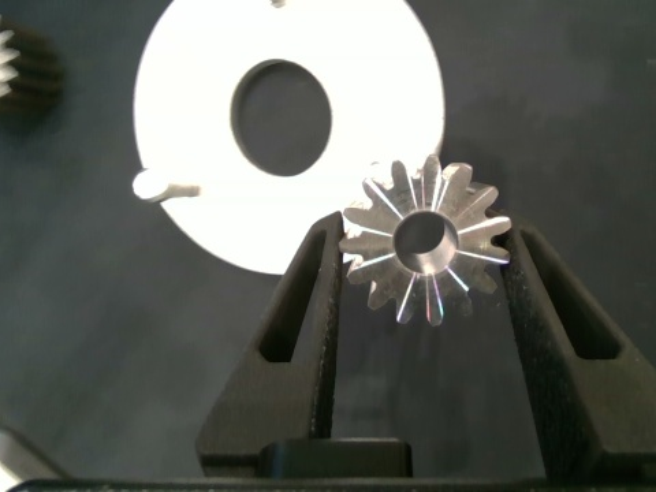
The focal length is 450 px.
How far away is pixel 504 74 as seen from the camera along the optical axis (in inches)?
6.95

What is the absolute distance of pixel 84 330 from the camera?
0.25 meters

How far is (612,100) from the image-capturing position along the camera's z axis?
6.56 inches

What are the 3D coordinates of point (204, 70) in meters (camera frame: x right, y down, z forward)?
(-0.054, -0.078, 0.203)

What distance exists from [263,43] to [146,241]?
11.2 cm

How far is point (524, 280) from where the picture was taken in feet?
0.30

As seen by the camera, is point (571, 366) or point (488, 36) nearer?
point (571, 366)

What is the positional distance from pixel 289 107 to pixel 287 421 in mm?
161

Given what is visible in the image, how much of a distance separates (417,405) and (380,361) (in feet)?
0.09

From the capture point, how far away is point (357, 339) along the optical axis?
211 millimetres

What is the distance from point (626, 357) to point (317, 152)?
0.506ft

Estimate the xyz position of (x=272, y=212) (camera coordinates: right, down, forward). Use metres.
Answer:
(-0.024, -0.015, 0.205)

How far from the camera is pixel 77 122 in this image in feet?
0.77

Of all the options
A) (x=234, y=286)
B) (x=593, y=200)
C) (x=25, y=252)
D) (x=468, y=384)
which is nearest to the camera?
(x=593, y=200)

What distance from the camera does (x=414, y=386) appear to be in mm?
207

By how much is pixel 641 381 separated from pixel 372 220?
0.06 metres

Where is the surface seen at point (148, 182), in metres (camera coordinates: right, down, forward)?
(-0.072, -0.026, 0.189)

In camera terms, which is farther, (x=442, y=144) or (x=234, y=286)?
(x=234, y=286)

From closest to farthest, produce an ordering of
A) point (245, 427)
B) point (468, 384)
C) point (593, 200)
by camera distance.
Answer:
point (245, 427)
point (593, 200)
point (468, 384)

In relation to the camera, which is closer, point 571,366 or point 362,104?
point 571,366

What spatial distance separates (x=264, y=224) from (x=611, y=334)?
0.512 ft

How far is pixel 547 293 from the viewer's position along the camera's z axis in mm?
87

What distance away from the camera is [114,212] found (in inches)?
9.30
